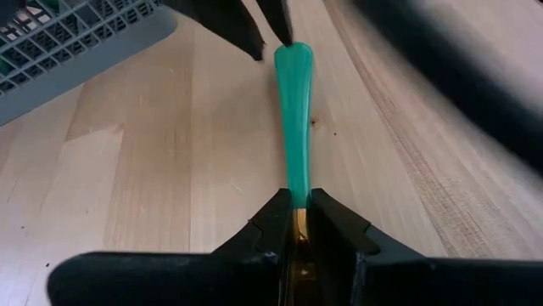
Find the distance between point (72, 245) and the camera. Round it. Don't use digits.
Twelve centimetres.
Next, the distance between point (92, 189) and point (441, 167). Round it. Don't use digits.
Fifteen centimetres.
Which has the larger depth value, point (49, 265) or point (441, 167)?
Point (49, 265).
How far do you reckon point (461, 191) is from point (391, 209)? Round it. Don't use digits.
Two centimetres.
